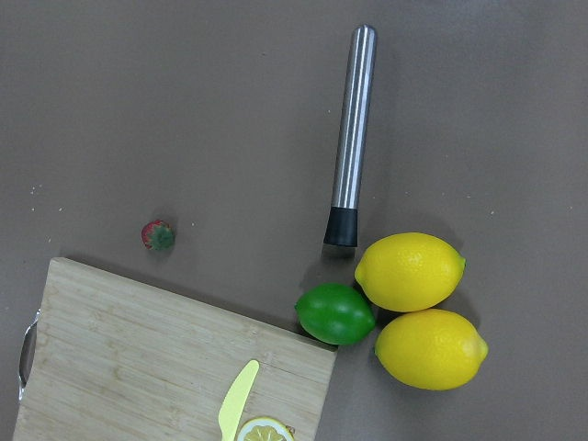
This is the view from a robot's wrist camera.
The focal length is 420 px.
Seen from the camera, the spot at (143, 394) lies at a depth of 44 centimeters.
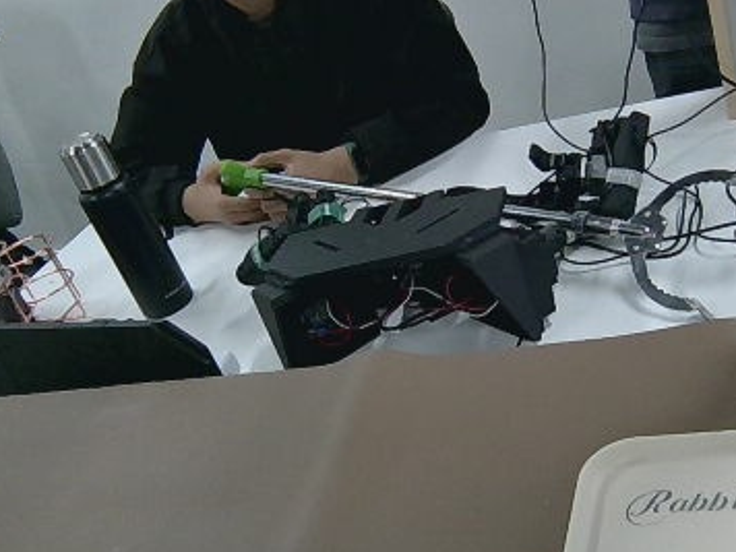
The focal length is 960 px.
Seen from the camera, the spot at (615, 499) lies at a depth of 56 centimeters.
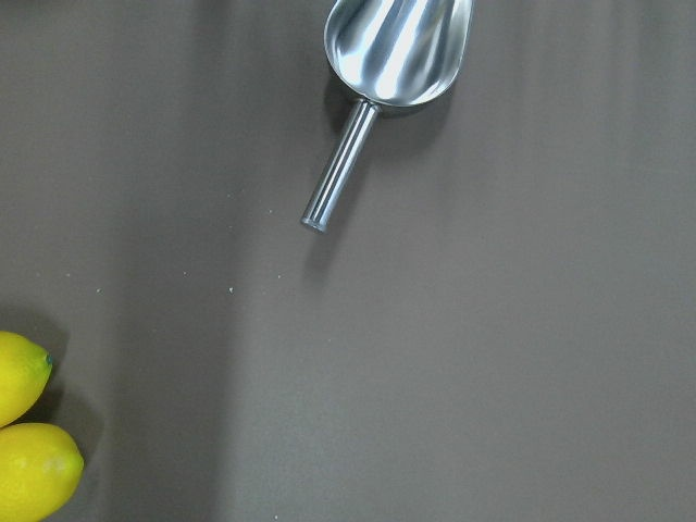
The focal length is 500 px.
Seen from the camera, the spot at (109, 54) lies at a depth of 37 centimeters.
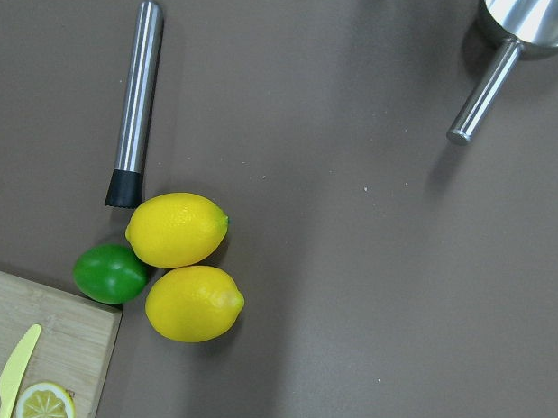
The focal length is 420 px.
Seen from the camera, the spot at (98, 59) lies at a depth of 43 centimeters.
